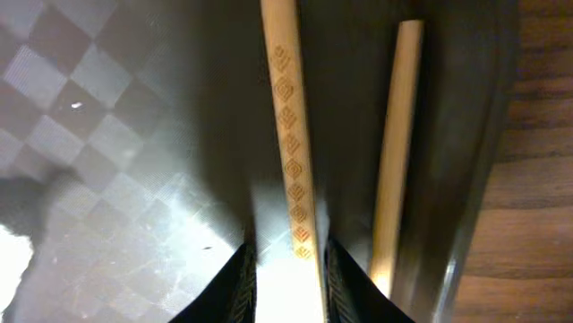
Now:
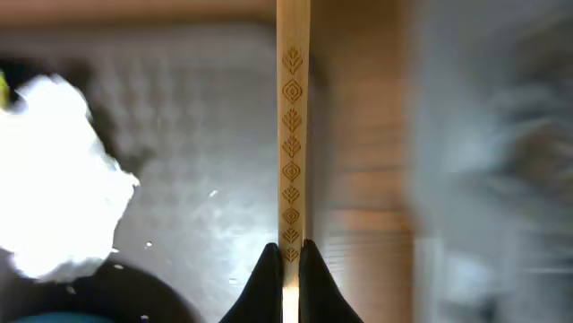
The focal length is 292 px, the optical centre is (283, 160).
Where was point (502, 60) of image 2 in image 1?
out of view
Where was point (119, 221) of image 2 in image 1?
[17, 299]
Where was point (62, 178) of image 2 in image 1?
out of view
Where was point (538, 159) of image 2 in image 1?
out of view
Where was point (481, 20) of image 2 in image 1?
out of view
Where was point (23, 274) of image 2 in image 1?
out of view
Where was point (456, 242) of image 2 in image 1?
out of view
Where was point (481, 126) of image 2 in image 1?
out of view
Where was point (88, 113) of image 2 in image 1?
out of view
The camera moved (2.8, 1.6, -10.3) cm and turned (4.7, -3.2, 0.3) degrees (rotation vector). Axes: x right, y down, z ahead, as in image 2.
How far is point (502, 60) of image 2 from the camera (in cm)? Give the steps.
Same point in image 1: out of view, so can't triangulate
Depth ≈ 16.6 cm
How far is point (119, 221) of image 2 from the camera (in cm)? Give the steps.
Same point in image 1: (17, 299)
Lens distortion: small
Without the rotation = (17, 299) rotated by (-4.7, 3.2, -0.3) degrees = (36, 323)
Parallax in y = 323 - 221 = 102 px
Pixels from centre = 323 - 160 = 163 px
Depth = (focal length * move down - pixels from centre * move ahead) / parallax = (292 * 1.6 - 163 * (-10.3)) / 102 = (467.2 - (-1678.9)) / 102 = 2146.1 / 102 = 21.0 cm
